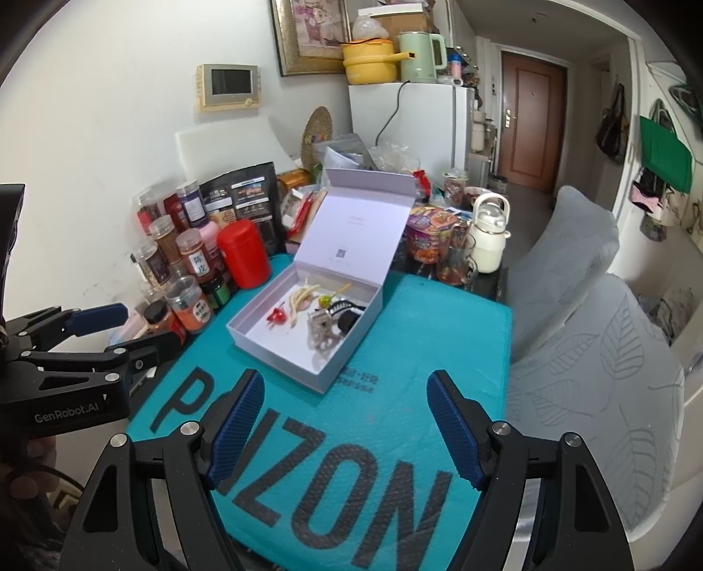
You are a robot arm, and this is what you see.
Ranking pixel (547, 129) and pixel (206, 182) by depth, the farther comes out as pixel (547, 129).
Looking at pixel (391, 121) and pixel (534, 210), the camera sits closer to pixel (391, 121).
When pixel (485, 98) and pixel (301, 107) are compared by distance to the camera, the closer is pixel (301, 107).
